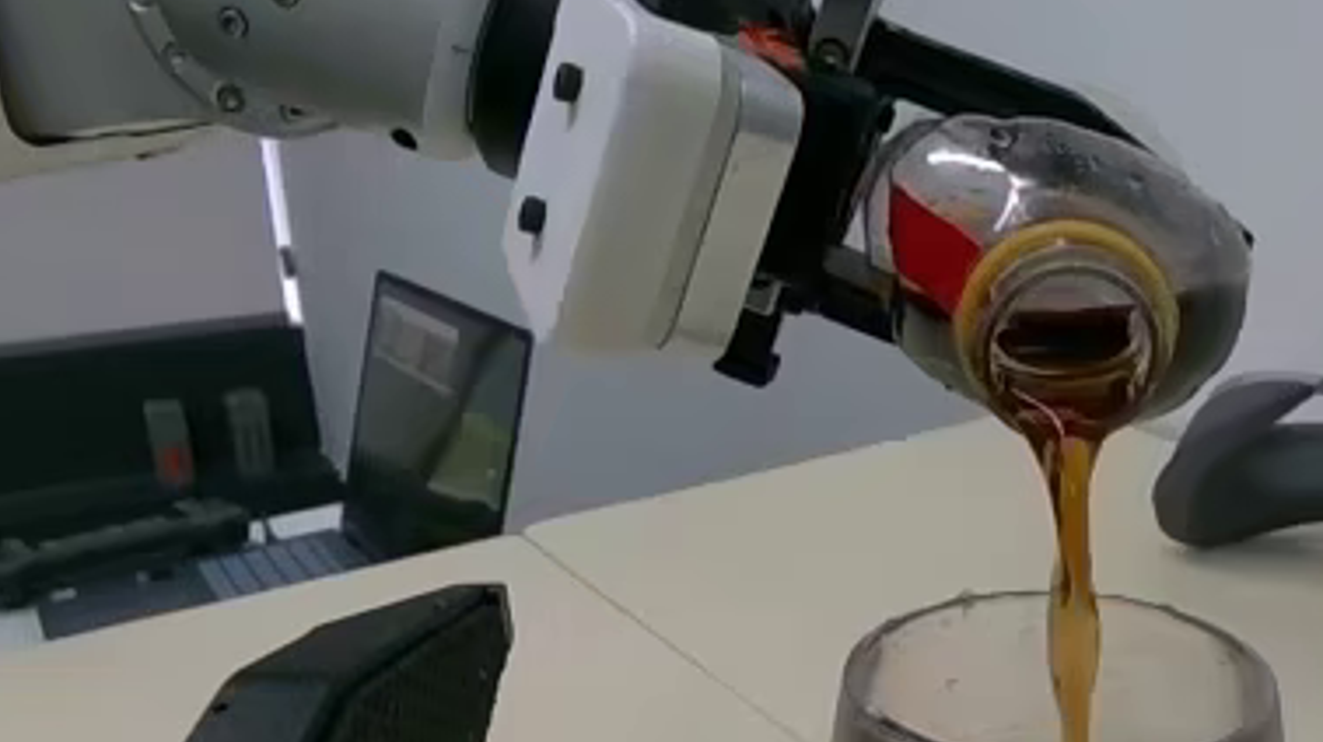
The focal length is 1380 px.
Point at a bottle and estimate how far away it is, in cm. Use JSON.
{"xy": [1072, 285], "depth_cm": 19.0}
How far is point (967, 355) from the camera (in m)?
0.198
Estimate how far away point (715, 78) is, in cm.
17.6
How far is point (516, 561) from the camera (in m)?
0.670
